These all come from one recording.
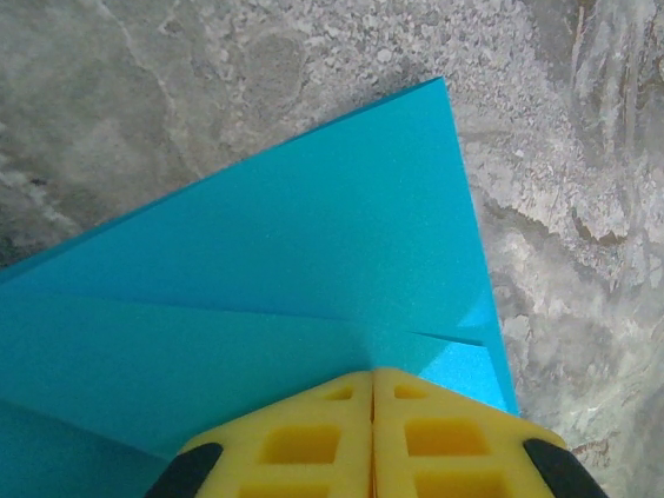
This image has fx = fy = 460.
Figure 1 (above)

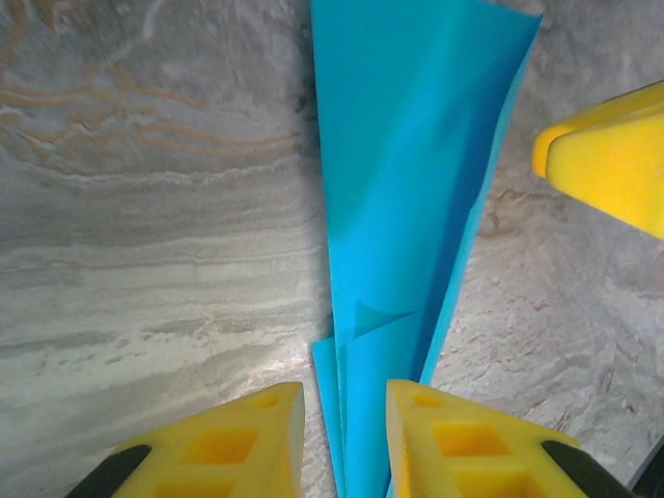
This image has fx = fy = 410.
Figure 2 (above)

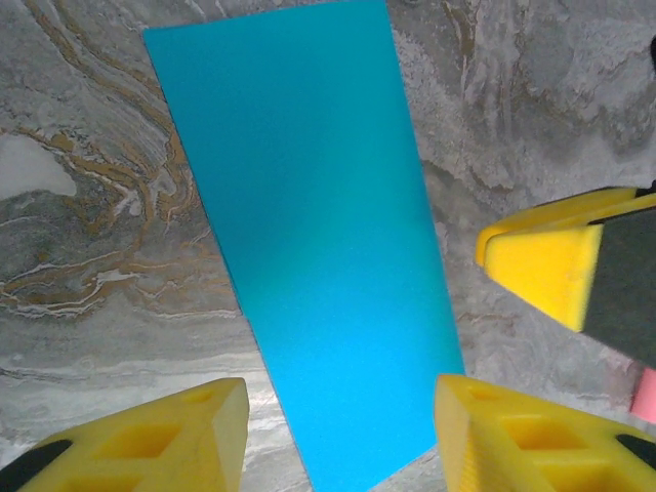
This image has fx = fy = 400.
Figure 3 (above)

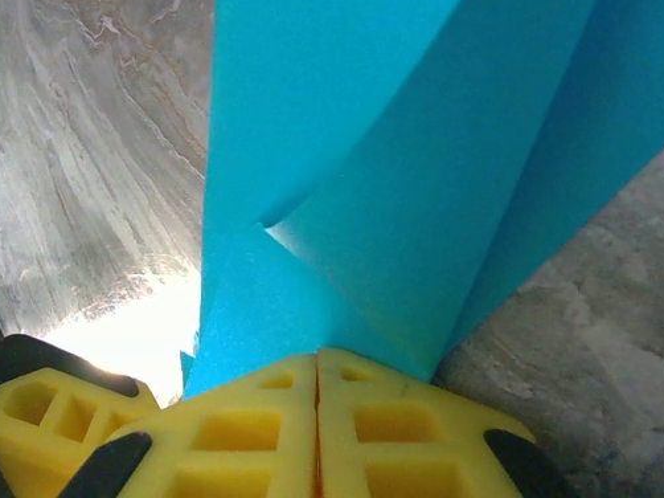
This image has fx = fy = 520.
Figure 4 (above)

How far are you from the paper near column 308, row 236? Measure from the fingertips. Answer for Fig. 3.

7.5 cm

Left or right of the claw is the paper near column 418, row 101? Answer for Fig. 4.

right

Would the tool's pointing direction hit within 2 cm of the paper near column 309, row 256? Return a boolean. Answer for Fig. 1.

false

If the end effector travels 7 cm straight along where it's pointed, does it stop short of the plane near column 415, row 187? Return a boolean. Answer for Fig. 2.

false

